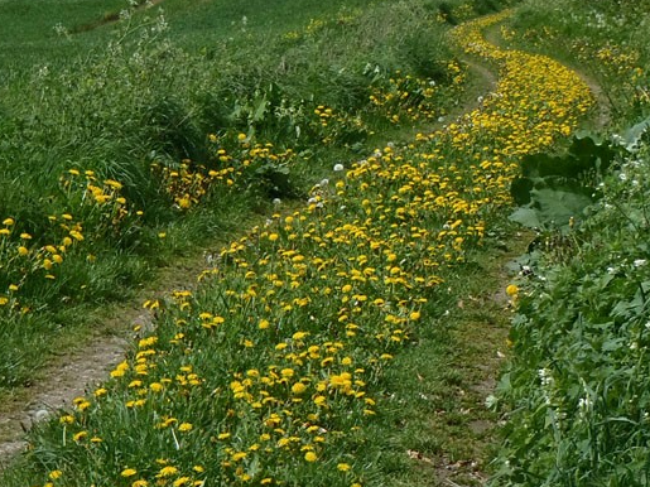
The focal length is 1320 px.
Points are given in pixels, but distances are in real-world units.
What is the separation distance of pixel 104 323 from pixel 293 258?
1389 mm

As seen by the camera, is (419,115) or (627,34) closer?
(419,115)

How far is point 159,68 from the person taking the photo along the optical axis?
13.7m

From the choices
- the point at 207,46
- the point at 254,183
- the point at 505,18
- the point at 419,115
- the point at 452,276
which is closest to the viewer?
the point at 452,276

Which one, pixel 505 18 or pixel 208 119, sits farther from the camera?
pixel 505 18

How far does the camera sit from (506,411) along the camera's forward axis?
6879 millimetres

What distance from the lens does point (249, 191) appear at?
39.9ft

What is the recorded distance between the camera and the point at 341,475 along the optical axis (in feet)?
19.4

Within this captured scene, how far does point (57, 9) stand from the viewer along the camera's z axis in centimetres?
4977

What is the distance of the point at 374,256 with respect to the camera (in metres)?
9.31

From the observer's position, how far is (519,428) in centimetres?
580

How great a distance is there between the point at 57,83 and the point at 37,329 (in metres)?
5.20

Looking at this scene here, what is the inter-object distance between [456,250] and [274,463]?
423cm

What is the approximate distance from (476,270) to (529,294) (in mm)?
2441

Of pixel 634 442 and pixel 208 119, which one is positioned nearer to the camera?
pixel 634 442

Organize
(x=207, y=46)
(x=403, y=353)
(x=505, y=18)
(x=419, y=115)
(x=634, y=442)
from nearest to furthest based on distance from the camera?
(x=634, y=442), (x=403, y=353), (x=419, y=115), (x=207, y=46), (x=505, y=18)

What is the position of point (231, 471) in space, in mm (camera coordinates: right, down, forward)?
(-406, 986, 5721)

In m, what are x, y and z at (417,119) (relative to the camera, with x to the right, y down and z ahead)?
(1.15, -1.57, 16.83)

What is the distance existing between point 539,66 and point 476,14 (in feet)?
56.8

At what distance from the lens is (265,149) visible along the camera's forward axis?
13.0 metres

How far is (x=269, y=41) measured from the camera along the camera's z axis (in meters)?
21.7

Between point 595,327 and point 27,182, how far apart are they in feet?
17.7

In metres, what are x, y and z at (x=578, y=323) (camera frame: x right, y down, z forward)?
(1.14, 0.36, 6.15)
